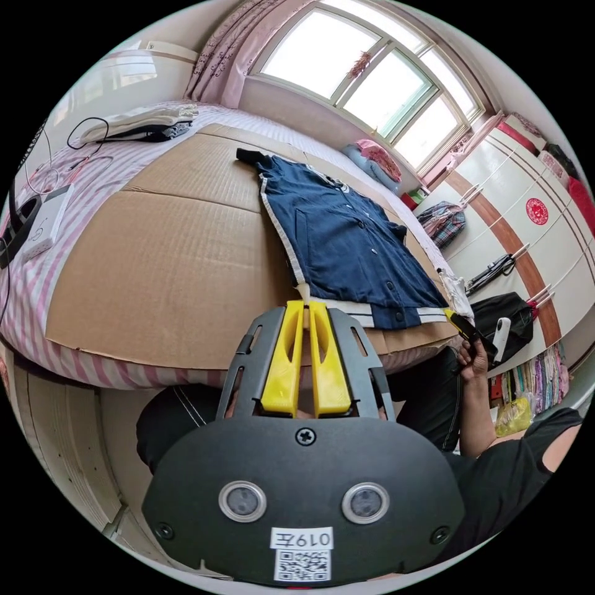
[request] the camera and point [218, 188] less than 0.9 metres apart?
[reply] Yes.
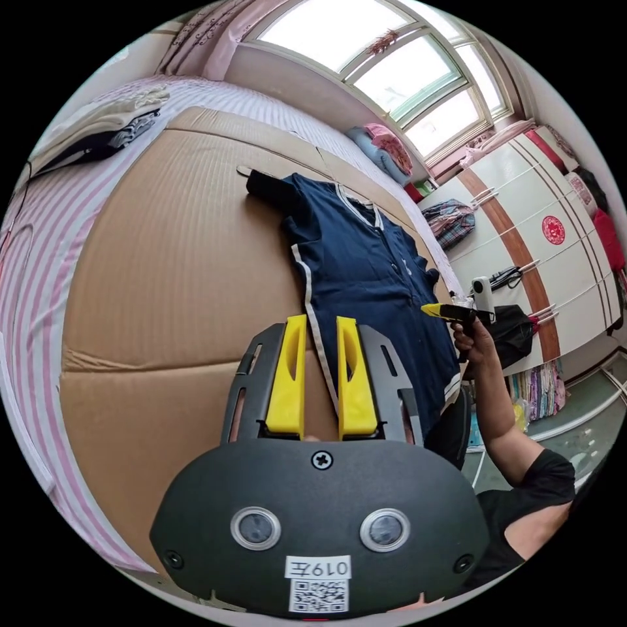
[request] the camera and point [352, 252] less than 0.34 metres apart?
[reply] No.
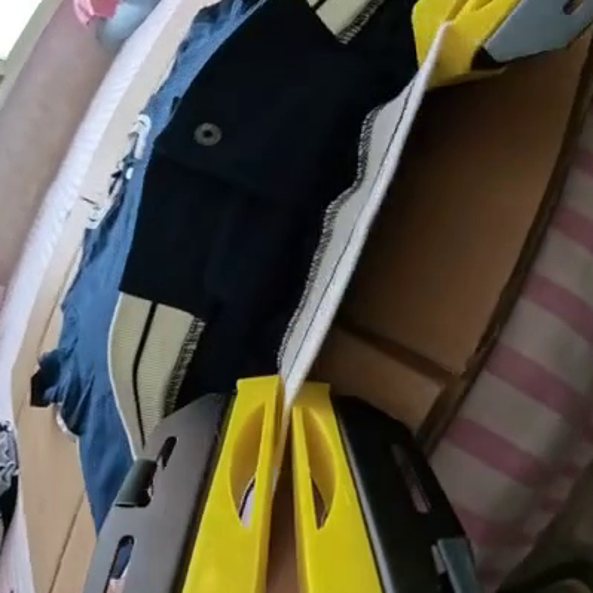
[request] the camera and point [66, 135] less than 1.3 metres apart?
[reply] No.
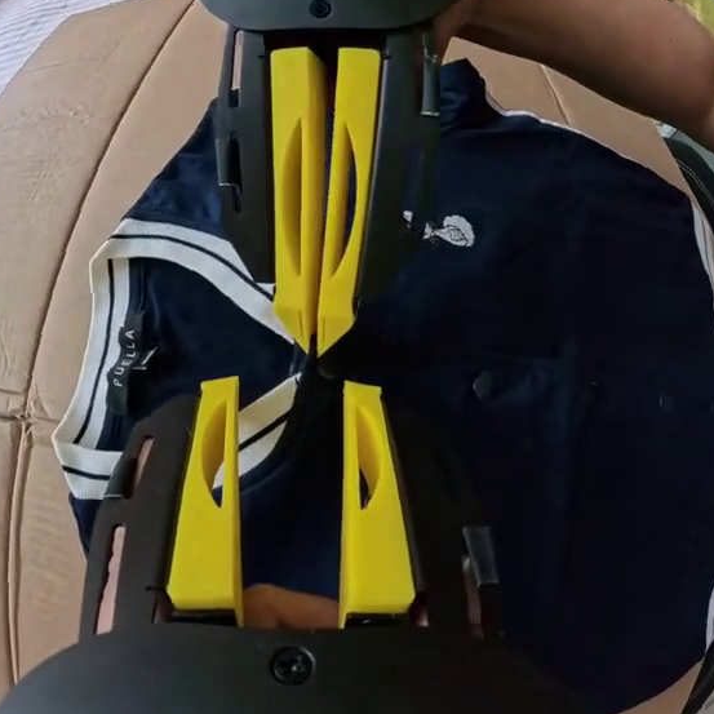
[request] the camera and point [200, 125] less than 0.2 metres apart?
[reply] No.
